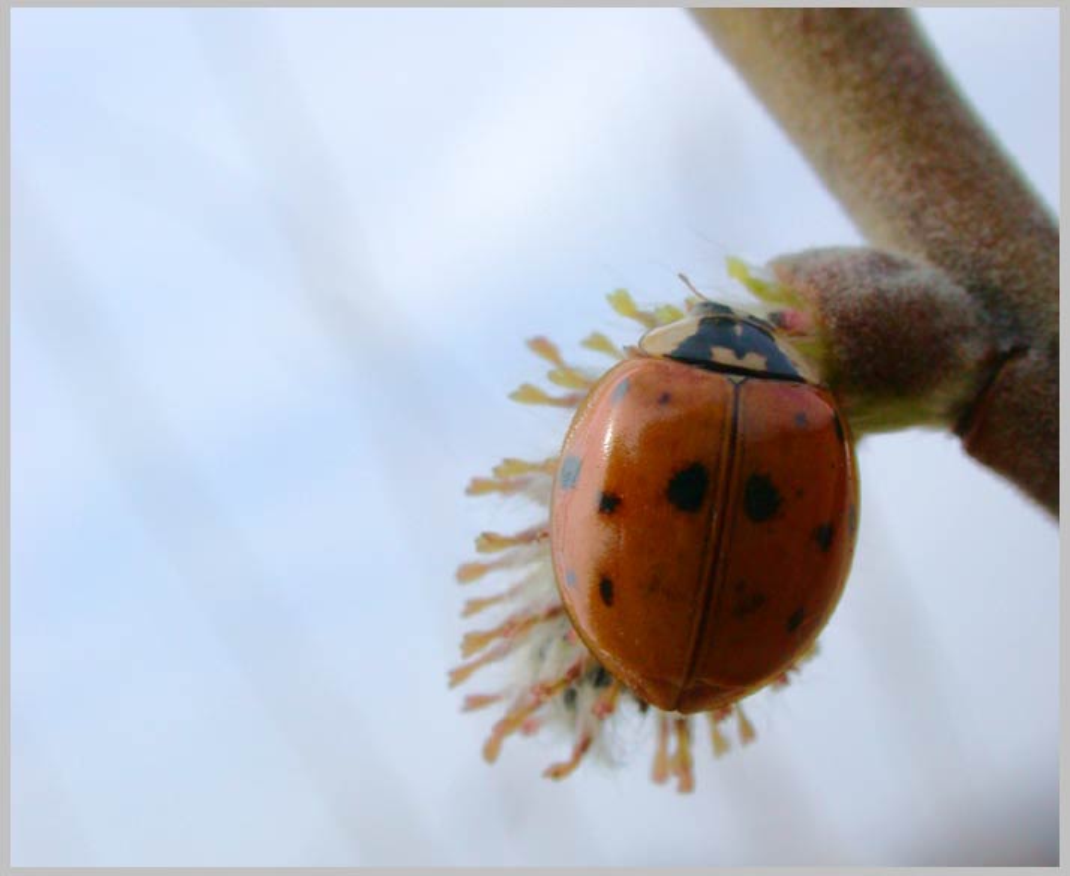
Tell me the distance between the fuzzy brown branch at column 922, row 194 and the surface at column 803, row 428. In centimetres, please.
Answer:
0.5 cm
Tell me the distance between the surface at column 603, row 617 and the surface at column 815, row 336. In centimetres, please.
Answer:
0.7 cm
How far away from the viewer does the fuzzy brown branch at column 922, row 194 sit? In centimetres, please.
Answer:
3.4 cm
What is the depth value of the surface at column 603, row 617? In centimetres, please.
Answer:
3.1 cm
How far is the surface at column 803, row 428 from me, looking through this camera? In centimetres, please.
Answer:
3.1 cm
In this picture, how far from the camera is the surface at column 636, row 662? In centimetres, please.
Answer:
3.1 cm
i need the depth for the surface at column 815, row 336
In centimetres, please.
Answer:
3.3 cm
